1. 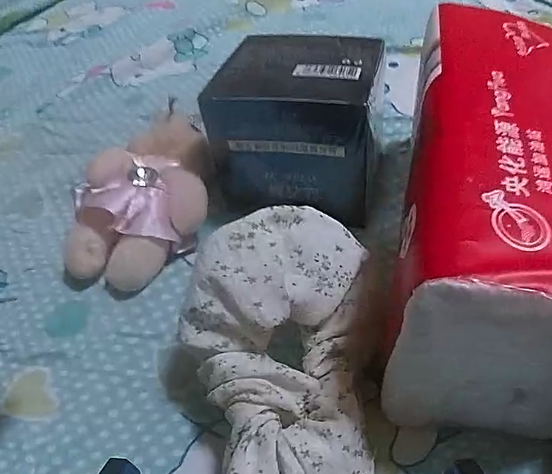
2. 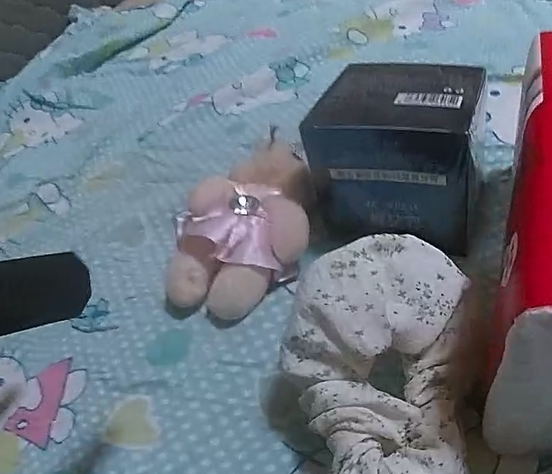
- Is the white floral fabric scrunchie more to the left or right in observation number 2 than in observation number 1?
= right
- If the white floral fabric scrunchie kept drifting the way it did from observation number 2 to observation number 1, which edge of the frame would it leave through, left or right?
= left
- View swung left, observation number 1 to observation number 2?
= yes
